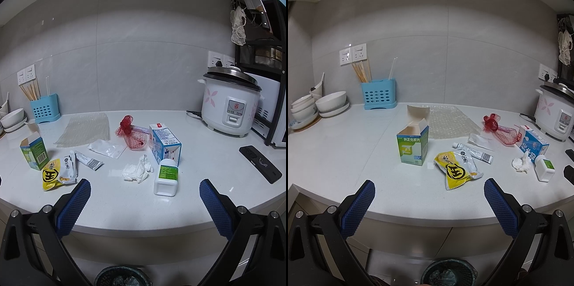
Estimate how far from the lens the white countertop near (342, 153) is.
(A) 310 mm
(B) 202 mm
A
distance camera the grey-capped tube near (474, 151)
(A) 76 mm
(B) 157 mm
(C) 37 mm
(D) 321 mm
D
Let me know the depth of the green-and-white medicine box near (412, 144).
(A) 815 mm
(B) 150 mm
(C) 463 mm
(D) 263 mm
D
100 mm: is the crumpled tissue near (522, 164) farther than that from the camera?
(A) Yes
(B) No
A
Between point (382, 248) and the yellow snack wrapper near (457, 168), what's closest to the camera?
(A) point (382, 248)
(B) the yellow snack wrapper near (457, 168)
B
What's the depth to the blue milk carton near (532, 144)?
(A) 116 mm
(B) 305 mm
(C) 188 mm
B
